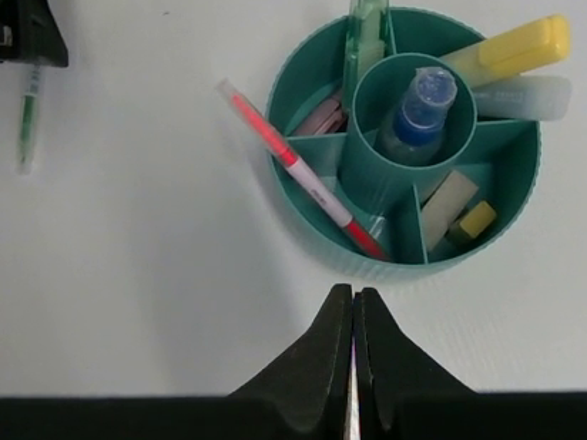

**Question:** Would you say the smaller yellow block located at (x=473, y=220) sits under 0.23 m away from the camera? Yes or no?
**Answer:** no

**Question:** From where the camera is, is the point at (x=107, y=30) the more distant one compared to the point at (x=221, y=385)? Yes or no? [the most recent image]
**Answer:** yes

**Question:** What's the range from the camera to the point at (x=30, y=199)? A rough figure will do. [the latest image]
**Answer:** 0.38 m

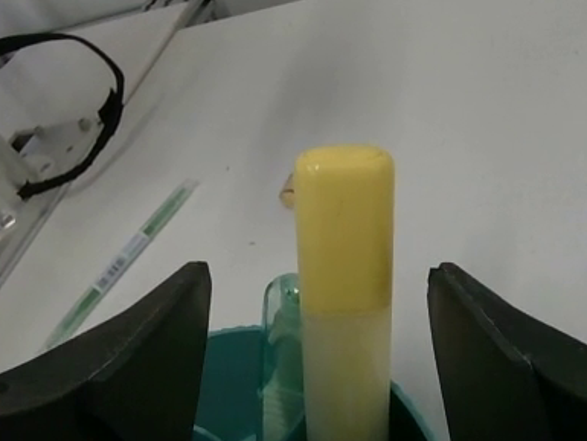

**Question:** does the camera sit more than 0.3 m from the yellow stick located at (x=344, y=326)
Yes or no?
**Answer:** no

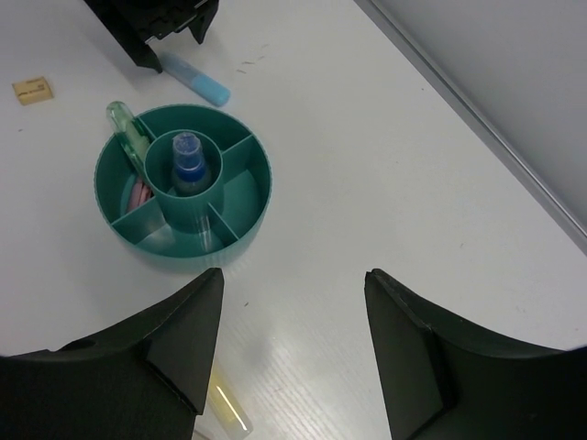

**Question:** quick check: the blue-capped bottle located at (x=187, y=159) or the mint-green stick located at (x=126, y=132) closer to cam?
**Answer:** the blue-capped bottle

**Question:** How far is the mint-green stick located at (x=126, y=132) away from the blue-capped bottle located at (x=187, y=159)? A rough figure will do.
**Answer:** 0.09 m

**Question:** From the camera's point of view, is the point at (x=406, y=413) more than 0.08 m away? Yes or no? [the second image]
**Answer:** yes

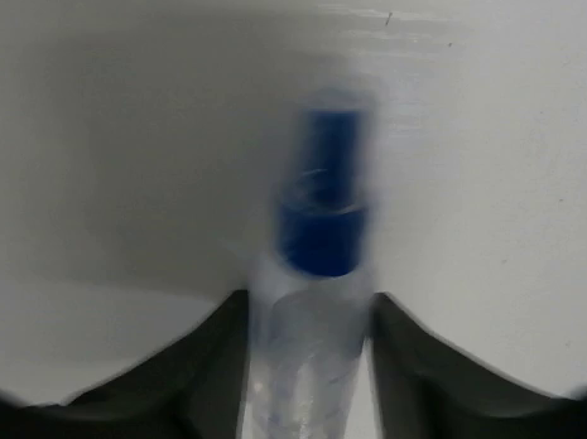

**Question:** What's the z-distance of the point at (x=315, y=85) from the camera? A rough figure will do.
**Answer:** 0.11 m

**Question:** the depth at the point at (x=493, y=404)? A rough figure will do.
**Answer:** 0.06 m

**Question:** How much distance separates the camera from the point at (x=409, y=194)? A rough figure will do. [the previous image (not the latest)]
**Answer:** 0.46 m

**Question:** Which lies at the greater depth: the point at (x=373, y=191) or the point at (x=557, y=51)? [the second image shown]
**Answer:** the point at (x=557, y=51)

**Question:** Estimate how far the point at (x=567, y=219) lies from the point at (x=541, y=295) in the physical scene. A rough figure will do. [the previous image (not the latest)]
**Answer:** 0.14 m

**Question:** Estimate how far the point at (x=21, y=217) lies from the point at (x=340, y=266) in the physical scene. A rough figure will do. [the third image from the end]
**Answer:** 0.42 m

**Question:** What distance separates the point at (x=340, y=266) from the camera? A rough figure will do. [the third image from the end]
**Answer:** 0.14 m

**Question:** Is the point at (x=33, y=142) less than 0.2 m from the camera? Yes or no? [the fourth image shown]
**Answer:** yes

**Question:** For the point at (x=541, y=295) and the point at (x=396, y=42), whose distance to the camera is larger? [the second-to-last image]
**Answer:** the point at (x=396, y=42)

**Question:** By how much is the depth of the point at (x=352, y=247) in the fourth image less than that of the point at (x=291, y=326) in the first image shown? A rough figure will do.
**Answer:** 0.23 m

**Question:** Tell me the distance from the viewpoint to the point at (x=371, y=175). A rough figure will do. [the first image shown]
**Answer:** 0.29 m

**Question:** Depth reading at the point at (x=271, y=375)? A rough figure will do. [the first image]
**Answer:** 0.09 m

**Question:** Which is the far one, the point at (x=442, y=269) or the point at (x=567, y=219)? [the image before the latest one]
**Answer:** the point at (x=567, y=219)

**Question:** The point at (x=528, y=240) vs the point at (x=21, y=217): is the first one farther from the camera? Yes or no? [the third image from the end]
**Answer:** no

